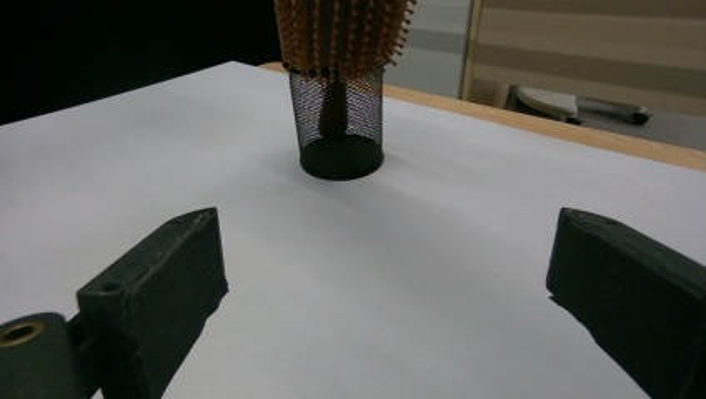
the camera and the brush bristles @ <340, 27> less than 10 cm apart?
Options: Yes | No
No
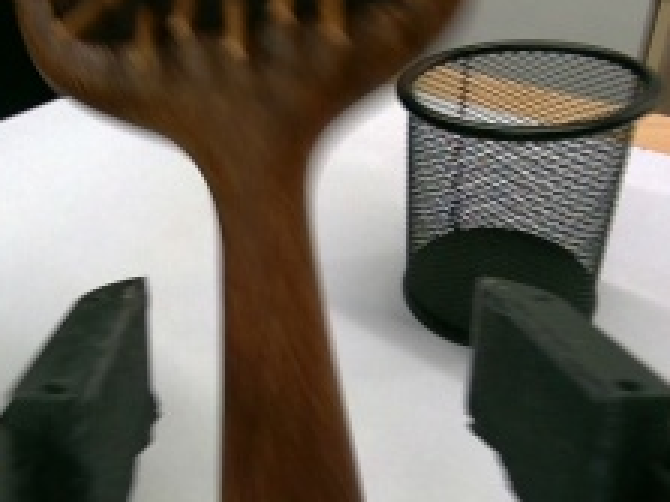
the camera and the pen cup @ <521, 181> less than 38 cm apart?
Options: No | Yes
Yes
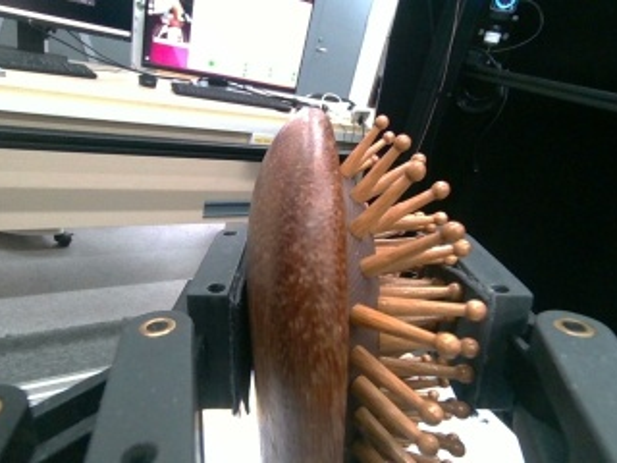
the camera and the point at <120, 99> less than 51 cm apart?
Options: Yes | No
No
